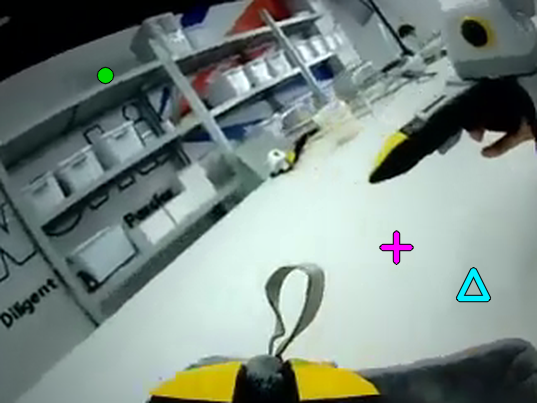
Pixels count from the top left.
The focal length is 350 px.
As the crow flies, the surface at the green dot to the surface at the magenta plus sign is 3.23 metres.
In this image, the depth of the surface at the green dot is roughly 2.87 metres.
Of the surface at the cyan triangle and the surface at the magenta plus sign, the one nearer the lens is the surface at the cyan triangle.
